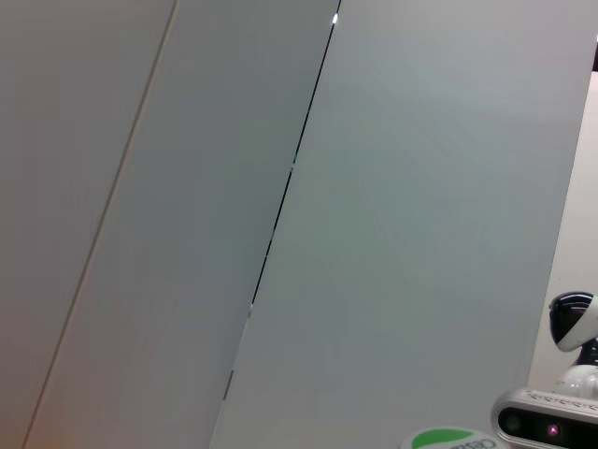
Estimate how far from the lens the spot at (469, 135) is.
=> 83.1 centimetres
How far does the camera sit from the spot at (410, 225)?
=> 82.6 centimetres
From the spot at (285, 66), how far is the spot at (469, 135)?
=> 28.3 centimetres
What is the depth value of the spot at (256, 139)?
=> 75.8 centimetres
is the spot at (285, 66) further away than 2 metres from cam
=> no
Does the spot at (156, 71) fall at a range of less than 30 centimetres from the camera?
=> no
